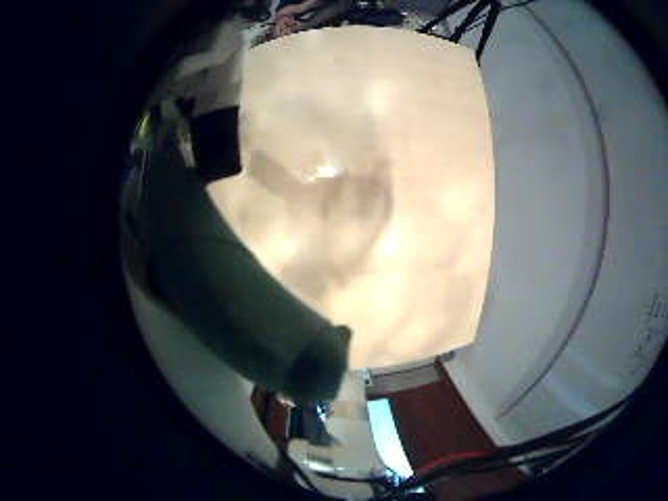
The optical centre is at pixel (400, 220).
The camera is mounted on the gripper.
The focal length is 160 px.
The 3D distance between the point at 343,218 and the point at 328,266 comes to 8.0 cm.
Between the point at 370,226 and the point at 518,178, the one that lies farther from the camera is the point at 518,178.
Measured in 3D, the distance from the point at 385,203 to the point at 397,153 is 8.1 cm.
As for the point at 343,218 and the point at 483,291, the farther away is the point at 483,291.
